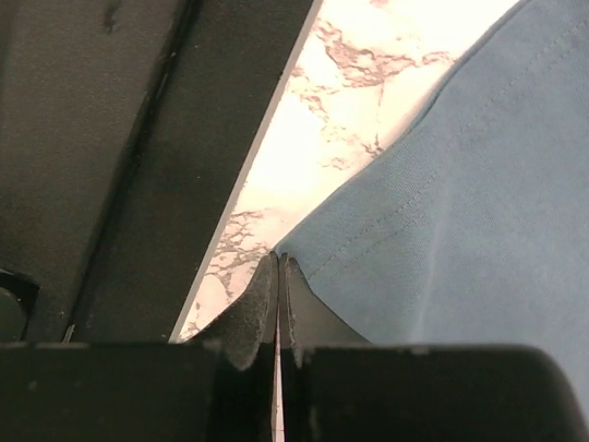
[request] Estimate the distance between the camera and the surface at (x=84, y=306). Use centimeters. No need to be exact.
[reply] ~15 cm
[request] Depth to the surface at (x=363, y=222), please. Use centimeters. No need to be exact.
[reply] ~15 cm
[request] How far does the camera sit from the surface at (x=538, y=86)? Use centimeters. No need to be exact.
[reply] ~15 cm
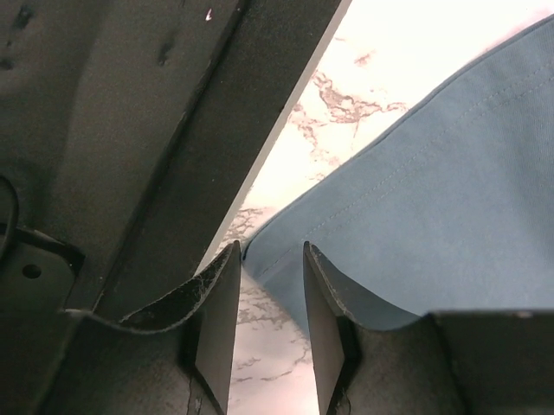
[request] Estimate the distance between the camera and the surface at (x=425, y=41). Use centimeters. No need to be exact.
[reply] ~15 cm
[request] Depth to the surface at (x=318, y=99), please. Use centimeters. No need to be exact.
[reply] ~14 cm
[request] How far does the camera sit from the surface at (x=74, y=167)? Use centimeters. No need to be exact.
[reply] ~13 cm
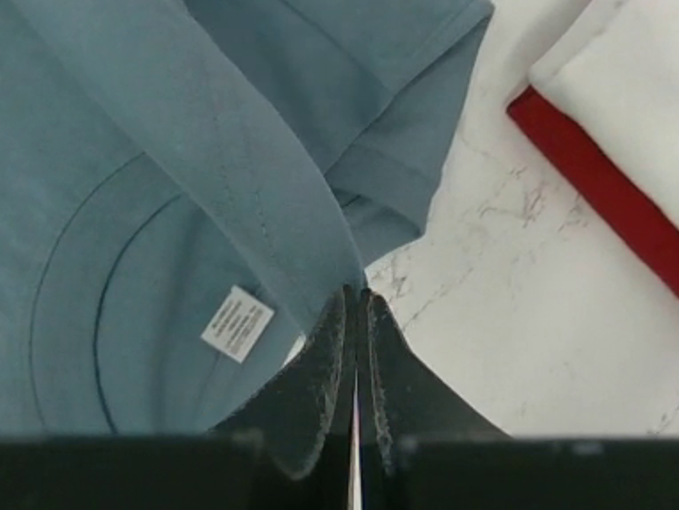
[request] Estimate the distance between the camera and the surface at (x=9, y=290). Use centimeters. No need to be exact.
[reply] ~27 cm
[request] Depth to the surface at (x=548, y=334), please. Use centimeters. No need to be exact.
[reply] ~34 cm
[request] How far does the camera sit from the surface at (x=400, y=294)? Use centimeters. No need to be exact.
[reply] ~32 cm
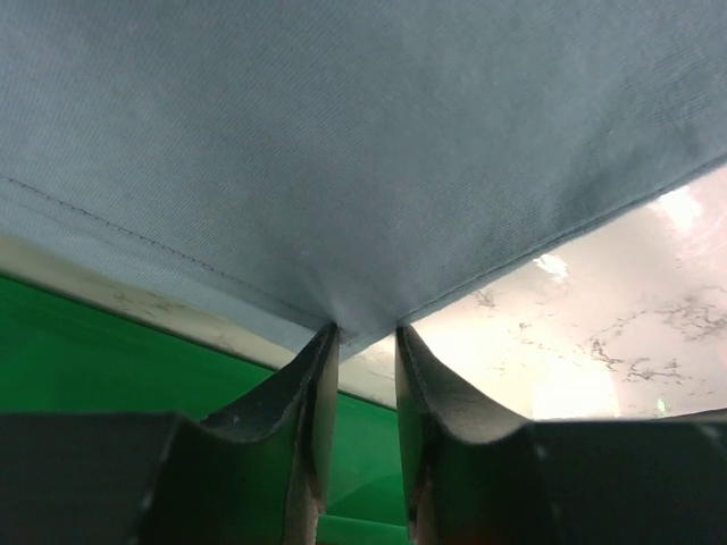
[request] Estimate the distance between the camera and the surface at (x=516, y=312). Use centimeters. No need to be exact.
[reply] ~14 cm
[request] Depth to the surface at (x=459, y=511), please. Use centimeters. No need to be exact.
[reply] ~6 cm
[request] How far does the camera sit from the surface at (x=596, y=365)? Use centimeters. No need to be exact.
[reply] ~16 cm
